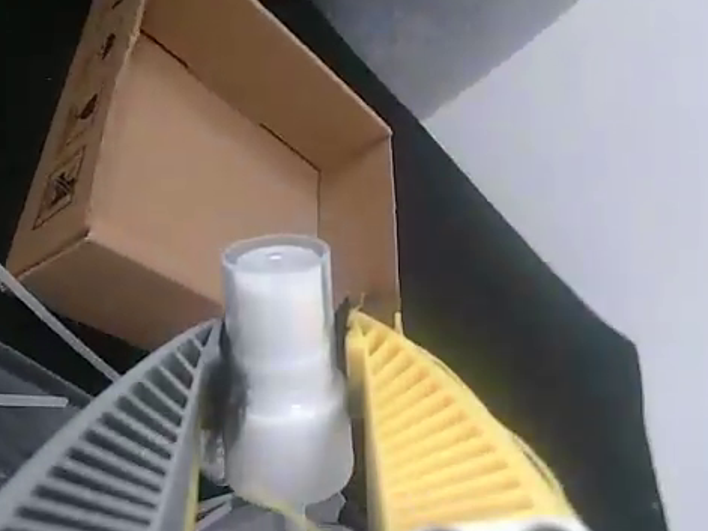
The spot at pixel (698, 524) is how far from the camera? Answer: ~0.779 m
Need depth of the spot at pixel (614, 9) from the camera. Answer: ~0.606 m
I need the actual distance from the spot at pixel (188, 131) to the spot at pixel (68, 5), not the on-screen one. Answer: ~0.071 m
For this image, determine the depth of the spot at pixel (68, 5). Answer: ~0.280 m
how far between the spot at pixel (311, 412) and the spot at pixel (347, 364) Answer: ~0.011 m
